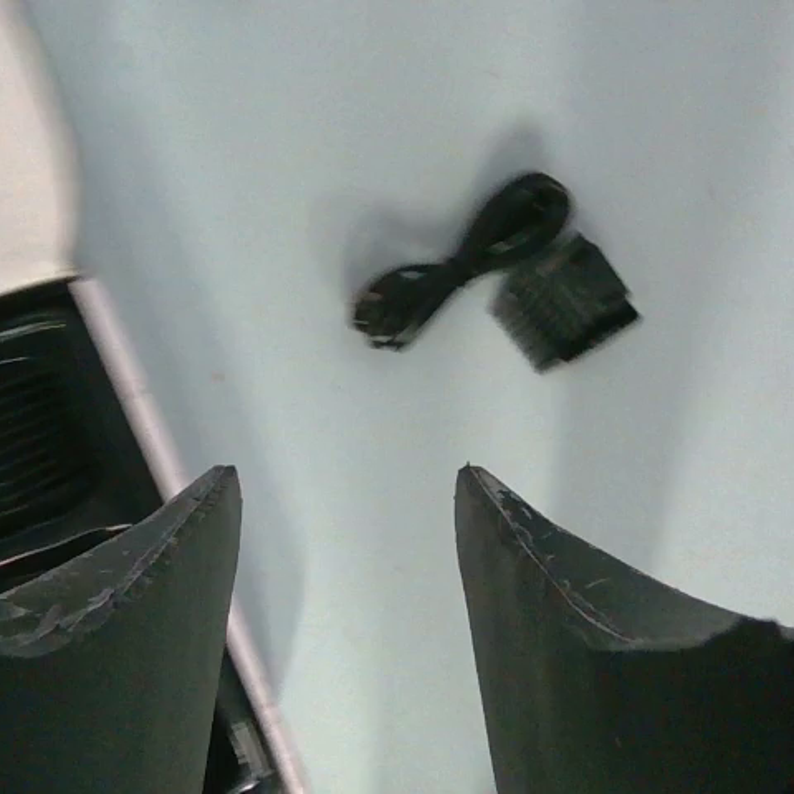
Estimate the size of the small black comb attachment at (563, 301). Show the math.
Real size ≈ 5.3 cm
Edge pixels: (509, 334), (614, 271)
Apparent size = √((614 − 509)² + (334 − 271)²) = 122 px
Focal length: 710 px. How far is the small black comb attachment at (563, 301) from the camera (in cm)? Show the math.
Distance from the camera = focal length × real size ÷ apparent size = 710 × 5.3 ÷ 122 = 30.8 cm
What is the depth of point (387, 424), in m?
0.31
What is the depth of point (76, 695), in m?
0.06
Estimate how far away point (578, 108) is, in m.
0.32
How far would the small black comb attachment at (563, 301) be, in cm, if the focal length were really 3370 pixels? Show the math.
Distance from the camera = focal length × real size ÷ apparent size = 3370 × 5.3 ÷ 122 = 146.4 cm
